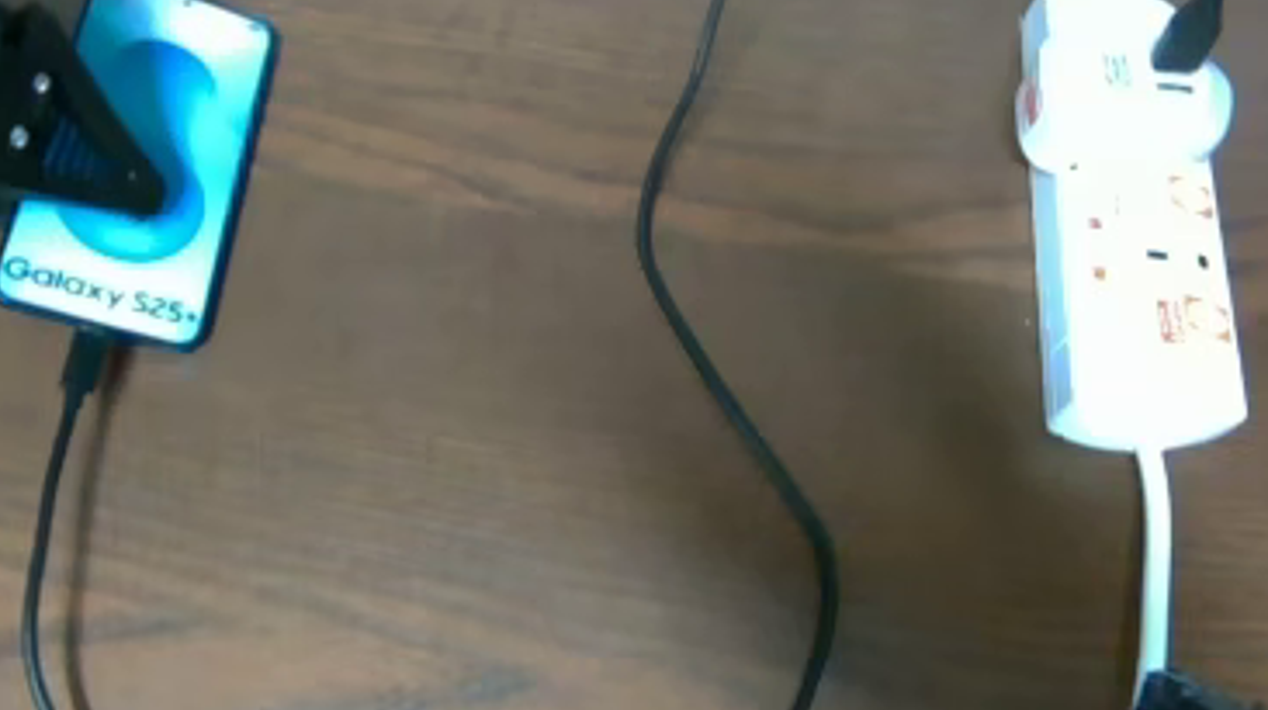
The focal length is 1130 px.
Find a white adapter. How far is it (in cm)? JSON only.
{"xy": [1117, 122], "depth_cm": 40.8}
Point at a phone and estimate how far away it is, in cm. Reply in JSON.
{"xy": [109, 271], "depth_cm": 41.1}
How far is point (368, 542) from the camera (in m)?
0.389
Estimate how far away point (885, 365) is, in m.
0.421
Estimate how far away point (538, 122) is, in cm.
46.5
